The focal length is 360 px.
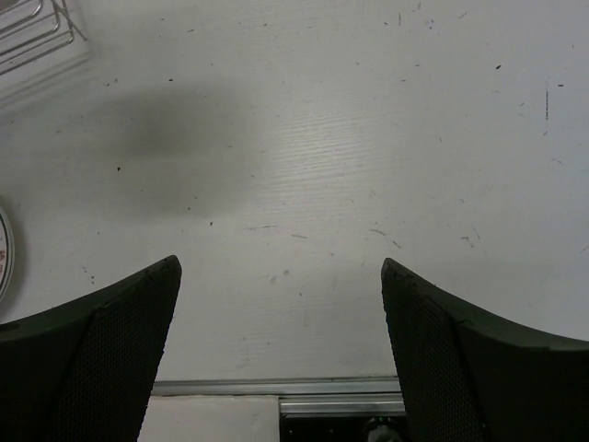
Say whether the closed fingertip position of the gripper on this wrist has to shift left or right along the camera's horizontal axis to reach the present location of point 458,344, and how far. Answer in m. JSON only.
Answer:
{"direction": "right", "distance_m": 0.043}

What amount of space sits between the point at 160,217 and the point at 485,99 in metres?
0.364

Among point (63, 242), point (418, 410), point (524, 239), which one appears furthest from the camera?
point (63, 242)

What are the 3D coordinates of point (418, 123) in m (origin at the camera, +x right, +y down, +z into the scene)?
(0.127, -0.106, 0.370)

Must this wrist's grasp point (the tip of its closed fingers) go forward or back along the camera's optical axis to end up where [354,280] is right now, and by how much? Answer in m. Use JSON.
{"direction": "forward", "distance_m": 0.215}

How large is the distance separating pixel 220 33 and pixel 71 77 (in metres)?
0.188

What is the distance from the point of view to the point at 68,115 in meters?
0.422

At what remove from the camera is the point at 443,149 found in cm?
36.4

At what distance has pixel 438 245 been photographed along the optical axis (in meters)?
0.357

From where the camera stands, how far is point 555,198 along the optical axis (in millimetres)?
346

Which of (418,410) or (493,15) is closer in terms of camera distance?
(418,410)

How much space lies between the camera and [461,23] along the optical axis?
14.69 inches

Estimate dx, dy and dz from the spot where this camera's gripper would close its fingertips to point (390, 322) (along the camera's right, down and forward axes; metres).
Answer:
(0.042, 0.019, -0.015)

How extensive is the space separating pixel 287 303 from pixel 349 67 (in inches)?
10.15

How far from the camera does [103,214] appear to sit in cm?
40.6

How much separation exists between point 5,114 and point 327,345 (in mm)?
468

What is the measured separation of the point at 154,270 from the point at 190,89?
33.3 centimetres

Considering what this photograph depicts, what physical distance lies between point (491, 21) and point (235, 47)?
274 millimetres

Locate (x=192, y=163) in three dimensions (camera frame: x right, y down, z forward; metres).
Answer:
(-0.113, -0.070, 0.397)

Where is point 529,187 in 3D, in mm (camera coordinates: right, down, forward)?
(230, -38, 350)

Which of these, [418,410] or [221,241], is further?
[221,241]

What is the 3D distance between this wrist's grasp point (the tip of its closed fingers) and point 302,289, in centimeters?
22.7

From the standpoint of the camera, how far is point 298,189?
1.246 ft

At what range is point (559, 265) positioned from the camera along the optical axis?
0.340m

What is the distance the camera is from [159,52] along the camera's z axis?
0.415 m

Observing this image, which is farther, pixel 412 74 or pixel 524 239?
pixel 412 74

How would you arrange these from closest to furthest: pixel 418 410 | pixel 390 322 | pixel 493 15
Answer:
pixel 418 410 < pixel 390 322 < pixel 493 15
